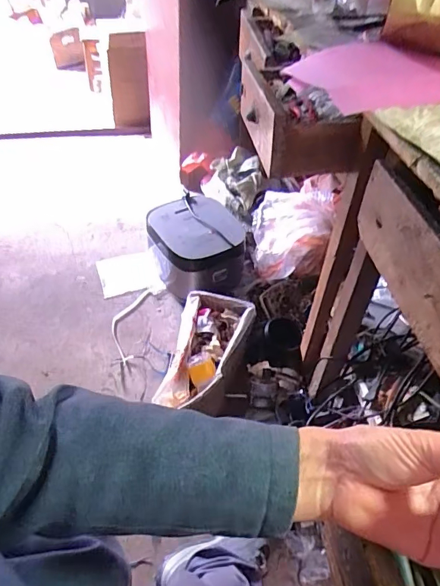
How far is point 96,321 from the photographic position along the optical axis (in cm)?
134.1

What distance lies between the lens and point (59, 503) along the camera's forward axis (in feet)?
1.01

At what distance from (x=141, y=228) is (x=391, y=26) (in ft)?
3.56

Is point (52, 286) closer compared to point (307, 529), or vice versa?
point (307, 529)

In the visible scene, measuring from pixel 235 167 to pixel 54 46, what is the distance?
1456 mm

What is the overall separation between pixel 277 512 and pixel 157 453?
94 millimetres

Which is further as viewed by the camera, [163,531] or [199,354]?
[199,354]

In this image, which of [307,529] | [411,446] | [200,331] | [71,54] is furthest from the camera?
[71,54]

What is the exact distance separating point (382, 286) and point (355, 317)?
187mm

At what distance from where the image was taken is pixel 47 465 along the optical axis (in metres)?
0.31

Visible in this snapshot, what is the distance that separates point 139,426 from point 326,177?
135.2 centimetres

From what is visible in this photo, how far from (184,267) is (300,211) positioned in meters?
0.38

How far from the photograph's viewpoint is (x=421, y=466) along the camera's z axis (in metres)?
0.28

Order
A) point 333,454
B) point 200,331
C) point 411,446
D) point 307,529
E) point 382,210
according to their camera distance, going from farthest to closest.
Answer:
point 200,331 > point 307,529 > point 382,210 > point 333,454 > point 411,446

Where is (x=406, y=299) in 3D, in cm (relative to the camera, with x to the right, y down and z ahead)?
(24.8, 0.9, 58.6)

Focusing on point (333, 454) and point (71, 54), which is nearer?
point (333, 454)

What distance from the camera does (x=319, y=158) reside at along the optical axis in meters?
0.78

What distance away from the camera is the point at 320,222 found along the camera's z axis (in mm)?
1254

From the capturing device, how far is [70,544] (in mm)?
504

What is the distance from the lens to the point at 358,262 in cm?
84.4

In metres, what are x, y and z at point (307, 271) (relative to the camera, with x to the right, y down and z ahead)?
(0.259, -0.062, 1.300)

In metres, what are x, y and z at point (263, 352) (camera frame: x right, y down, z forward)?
(0.120, 0.165, 1.229)

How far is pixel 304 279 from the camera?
130.4cm
